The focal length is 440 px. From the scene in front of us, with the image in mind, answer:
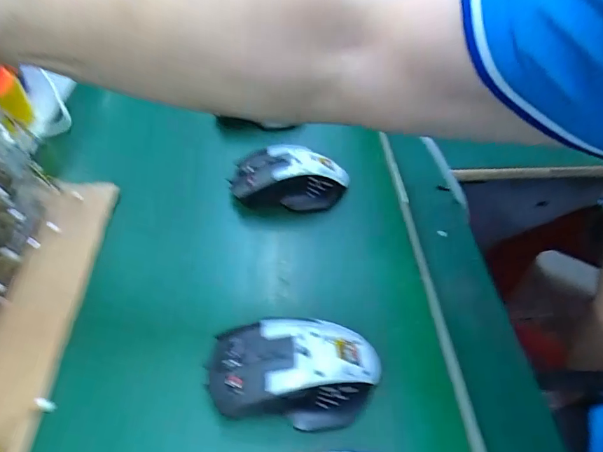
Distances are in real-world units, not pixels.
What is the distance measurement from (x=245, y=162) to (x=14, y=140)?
203 millimetres

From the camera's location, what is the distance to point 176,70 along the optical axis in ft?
0.849

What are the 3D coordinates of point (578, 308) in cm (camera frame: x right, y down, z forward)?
(75.4, 22.6, 120.5)

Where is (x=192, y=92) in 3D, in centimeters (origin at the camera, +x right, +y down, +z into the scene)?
(-6.8, -8.2, 27.1)

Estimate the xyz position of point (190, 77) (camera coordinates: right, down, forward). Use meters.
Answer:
(-0.066, -0.088, 0.260)

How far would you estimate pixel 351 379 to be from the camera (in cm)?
28.5

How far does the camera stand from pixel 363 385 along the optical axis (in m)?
0.286

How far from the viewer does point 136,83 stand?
10.69 inches

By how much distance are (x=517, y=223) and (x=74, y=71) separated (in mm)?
489

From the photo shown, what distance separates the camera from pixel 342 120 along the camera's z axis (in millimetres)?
269

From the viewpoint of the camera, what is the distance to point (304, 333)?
296 millimetres

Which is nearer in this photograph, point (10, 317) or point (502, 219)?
point (10, 317)

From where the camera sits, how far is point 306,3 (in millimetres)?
237

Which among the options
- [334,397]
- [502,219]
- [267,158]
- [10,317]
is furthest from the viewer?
[502,219]

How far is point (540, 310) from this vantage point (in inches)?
48.48

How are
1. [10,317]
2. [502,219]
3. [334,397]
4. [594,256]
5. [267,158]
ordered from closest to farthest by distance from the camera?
[334,397] → [10,317] → [267,158] → [502,219] → [594,256]

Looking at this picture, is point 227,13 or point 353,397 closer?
point 227,13

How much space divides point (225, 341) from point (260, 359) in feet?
0.128

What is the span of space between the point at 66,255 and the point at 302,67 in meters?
0.277

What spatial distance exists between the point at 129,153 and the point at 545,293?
3.754 feet

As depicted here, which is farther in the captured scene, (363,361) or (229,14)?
(363,361)

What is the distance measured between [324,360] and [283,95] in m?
0.169

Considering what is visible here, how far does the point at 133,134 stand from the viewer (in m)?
0.534
